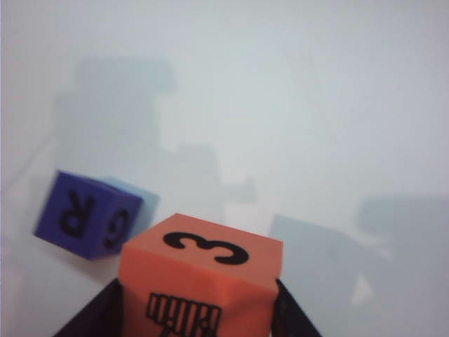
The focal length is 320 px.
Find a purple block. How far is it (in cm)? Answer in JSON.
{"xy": [90, 214], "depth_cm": 22.9}
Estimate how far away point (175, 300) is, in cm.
9.0
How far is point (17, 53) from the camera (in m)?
0.315
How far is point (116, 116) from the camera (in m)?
0.291
